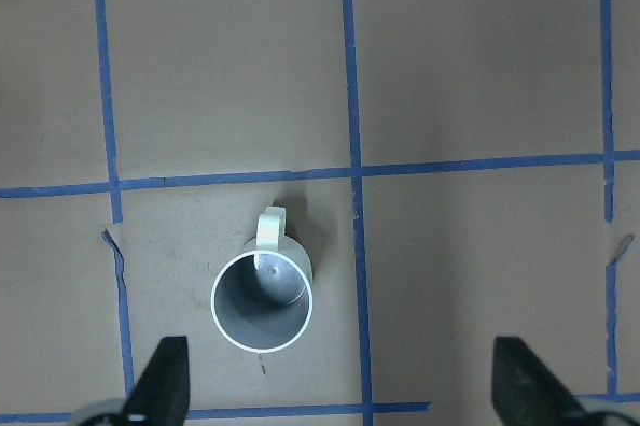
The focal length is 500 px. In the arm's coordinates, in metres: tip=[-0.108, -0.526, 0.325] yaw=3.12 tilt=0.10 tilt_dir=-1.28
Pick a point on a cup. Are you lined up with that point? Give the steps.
Cup: pixel (263, 288)
Going straight down, the gripper lands at: (325, 223)
Offset right in the image ≈ -0.062 m
Offset up in the image ≈ -0.064 m
Image right, in the arm's axes = (cos(yaw), sin(yaw)) = (cos(3.12), sin(3.12)) = (-1.000, 0.022)
Image up, in the arm's axes = (-sin(yaw), cos(yaw)) = (-0.022, -1.000)
Move = offset right × image right + offset up × image up = -0.062 × (-1.000, 0.022) + (-0.064) × (-0.022, -1.000) = (0.063, 0.063) m
Goal = tip + move = (-0.108, -0.526) + (0.063, 0.063) = (-0.045, -0.463) m
Distance to move = √(0.063² + 0.063²) = 0.089 m
Lined up (within 0.02 m)? 0.089 ≥ 0.02, so no
